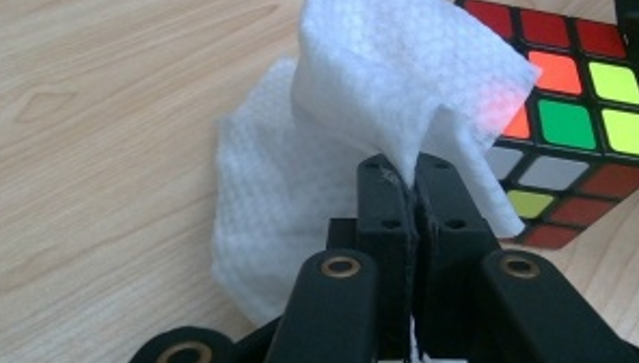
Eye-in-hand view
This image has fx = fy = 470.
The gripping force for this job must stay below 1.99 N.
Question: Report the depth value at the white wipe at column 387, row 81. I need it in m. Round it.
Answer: 0.09m

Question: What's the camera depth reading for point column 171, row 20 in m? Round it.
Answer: 0.21m

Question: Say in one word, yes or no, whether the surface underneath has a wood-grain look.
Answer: Yes

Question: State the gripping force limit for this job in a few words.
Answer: Below 1.99 N

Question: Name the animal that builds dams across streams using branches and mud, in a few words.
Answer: The beaver

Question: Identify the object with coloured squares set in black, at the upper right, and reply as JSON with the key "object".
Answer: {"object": "puzzle cube"}

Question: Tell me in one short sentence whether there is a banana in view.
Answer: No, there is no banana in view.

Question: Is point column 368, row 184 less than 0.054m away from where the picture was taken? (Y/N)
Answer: N

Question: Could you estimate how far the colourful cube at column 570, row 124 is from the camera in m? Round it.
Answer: 0.12m

